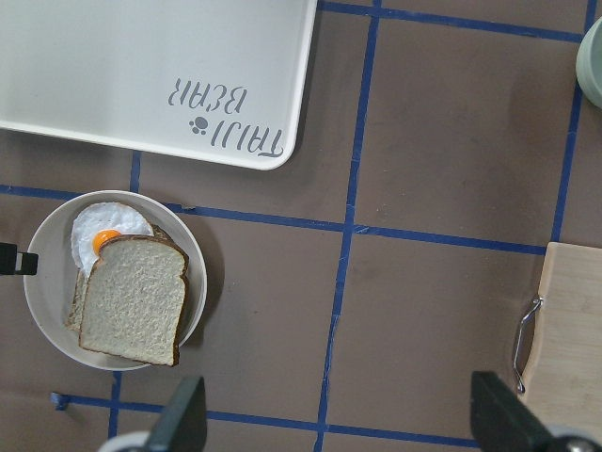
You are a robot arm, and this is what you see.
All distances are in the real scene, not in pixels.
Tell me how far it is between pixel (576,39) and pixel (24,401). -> 747 mm.
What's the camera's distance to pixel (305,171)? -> 486 mm.
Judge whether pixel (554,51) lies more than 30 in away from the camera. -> No.
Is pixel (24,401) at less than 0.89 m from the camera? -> Yes.
